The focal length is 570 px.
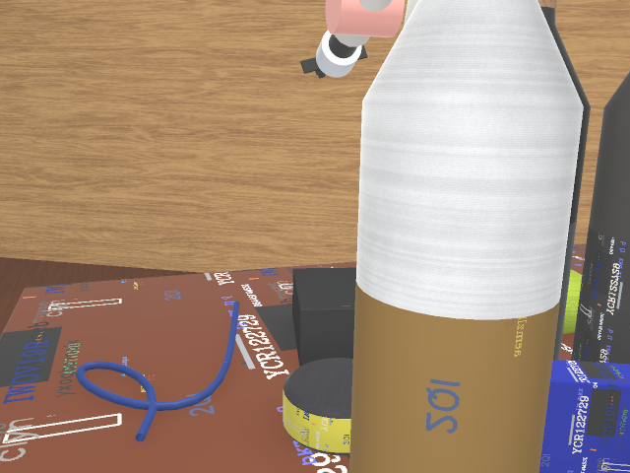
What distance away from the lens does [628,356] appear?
345 millimetres

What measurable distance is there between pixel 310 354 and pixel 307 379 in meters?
0.093

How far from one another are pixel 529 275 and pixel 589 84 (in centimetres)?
275.9

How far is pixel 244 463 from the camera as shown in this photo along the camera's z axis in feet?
1.234

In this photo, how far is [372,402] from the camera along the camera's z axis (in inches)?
9.44

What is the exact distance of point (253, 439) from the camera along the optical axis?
0.403 metres

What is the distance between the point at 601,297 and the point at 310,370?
0.686ft

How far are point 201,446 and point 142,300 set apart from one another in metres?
0.316

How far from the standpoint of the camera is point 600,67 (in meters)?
2.568

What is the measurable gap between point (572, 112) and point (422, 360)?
4.20 inches

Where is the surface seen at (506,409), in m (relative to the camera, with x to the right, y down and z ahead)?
(0.075, 0.067, 0.220)

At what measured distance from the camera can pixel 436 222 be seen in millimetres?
205

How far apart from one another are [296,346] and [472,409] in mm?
346

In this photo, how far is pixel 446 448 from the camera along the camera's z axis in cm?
22.3

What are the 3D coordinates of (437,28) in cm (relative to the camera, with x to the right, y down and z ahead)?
(4.5, -7.6, 20.6)

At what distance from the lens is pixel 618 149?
0.337m

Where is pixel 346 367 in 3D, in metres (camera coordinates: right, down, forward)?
(0.025, 0.100, 0.435)

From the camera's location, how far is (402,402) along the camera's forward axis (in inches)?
8.94
